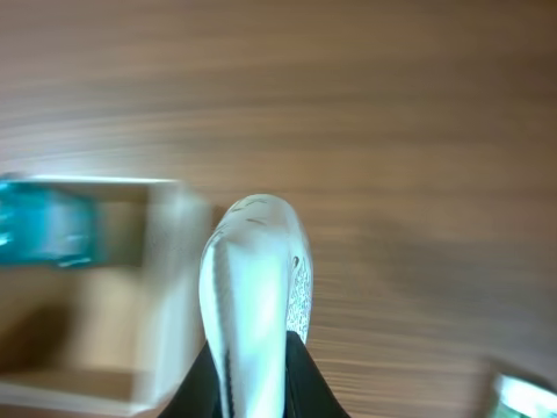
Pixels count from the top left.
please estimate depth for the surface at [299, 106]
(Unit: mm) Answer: 431 millimetres.
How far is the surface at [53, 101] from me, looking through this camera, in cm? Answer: 47.5 centimetres.
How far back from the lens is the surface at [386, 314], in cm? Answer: 37.7 centimetres.
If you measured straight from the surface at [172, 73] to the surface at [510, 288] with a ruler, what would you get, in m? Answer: 0.440 metres.
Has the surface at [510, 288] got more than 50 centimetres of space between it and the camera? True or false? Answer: False.
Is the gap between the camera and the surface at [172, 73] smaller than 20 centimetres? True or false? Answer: False.
